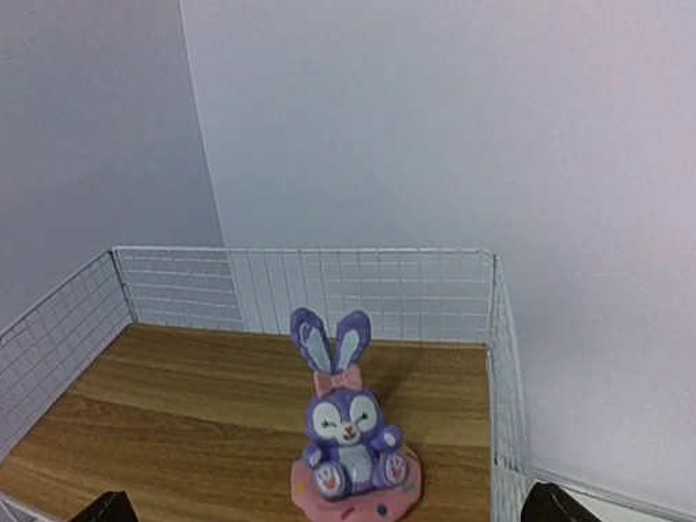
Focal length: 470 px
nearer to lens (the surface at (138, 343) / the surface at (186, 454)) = surface at (186, 454)
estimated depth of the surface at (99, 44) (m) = 0.611
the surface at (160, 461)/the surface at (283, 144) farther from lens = surface at (283, 144)
